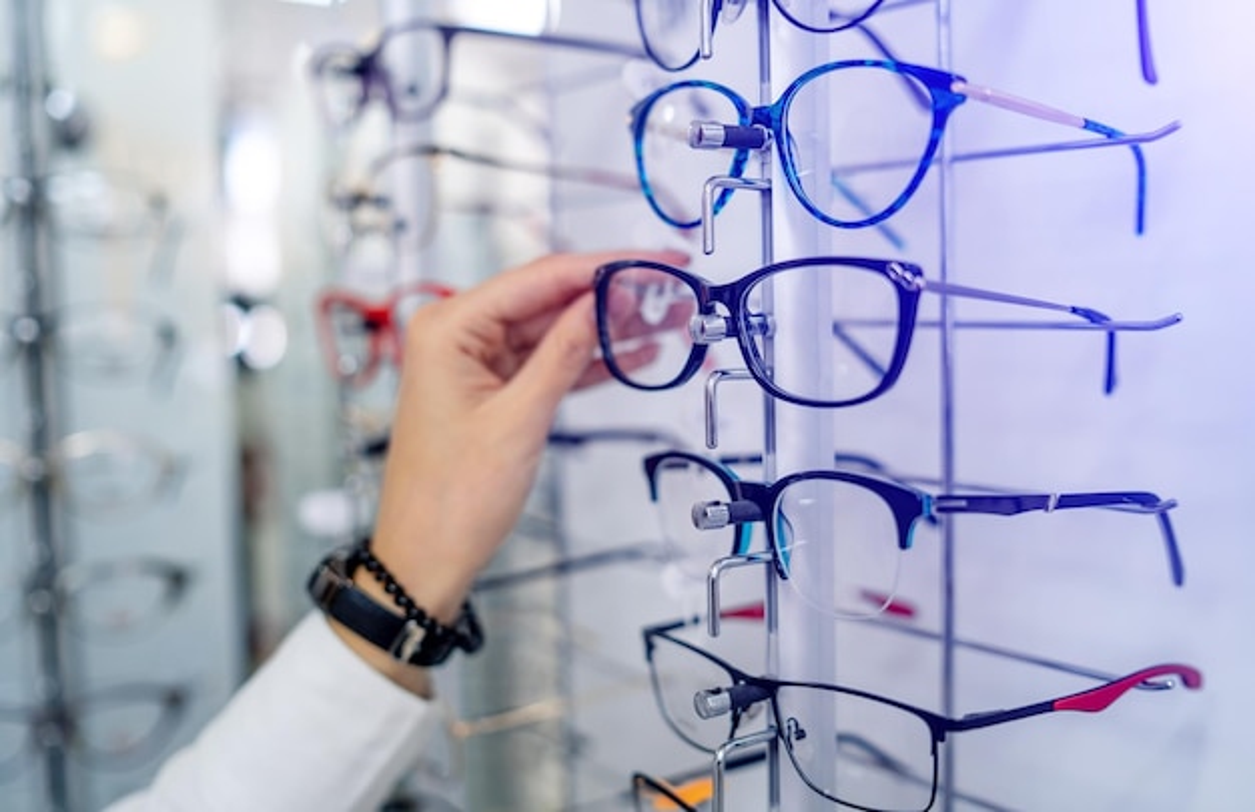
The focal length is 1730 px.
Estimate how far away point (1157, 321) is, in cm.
52.5
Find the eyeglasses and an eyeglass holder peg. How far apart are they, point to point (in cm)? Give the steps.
Eyeglasses: at (794, 317), depth ≈ 46.3 cm
Eyeglass holder peg: at (714, 584), depth ≈ 46.6 cm
Gap in the image plane ≈ 7.5 cm
Depth gap = 46.6 - 46.3 = 0.3 cm
Distance = √(gap in the image plane² + depth gap²) = √(7.5² + 0.3²) = 7.5 cm
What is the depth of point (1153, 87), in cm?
52.3
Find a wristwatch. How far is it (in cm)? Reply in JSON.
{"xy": [385, 622], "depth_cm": 56.4}
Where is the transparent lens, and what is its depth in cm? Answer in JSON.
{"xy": [859, 141], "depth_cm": 50.1}
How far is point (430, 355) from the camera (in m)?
0.570
